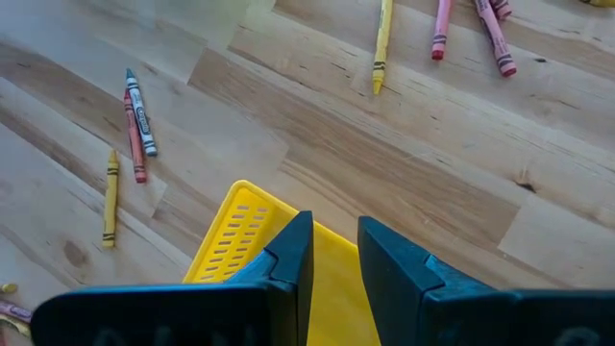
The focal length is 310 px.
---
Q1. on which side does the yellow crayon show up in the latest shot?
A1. left

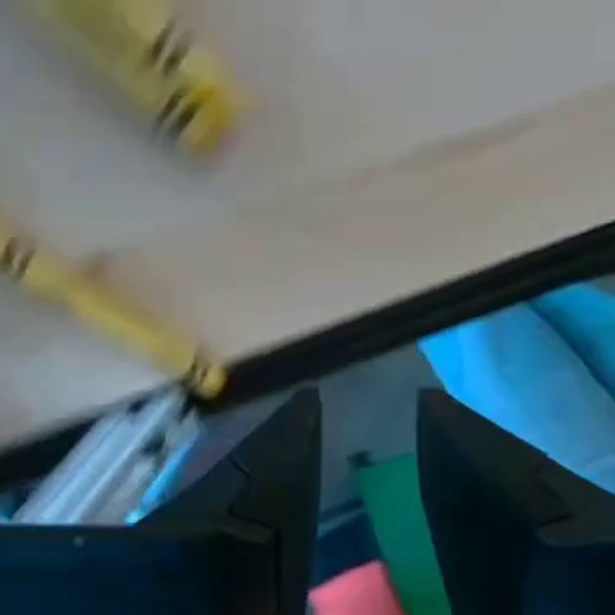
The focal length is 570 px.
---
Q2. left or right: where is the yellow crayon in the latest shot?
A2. left

